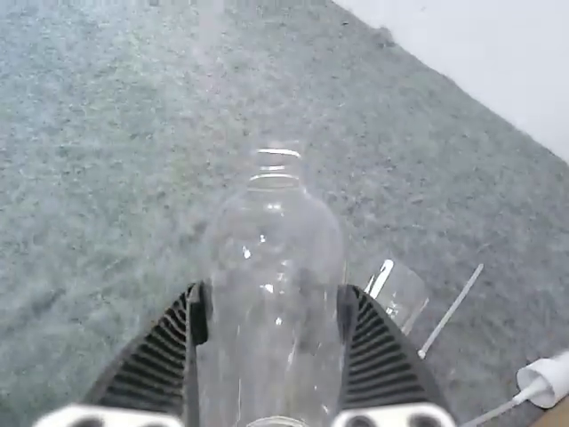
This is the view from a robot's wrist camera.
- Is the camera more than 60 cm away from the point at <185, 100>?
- No.
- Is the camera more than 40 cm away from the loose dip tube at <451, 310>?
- No.
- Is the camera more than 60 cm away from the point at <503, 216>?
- No.
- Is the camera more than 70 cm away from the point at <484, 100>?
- No.
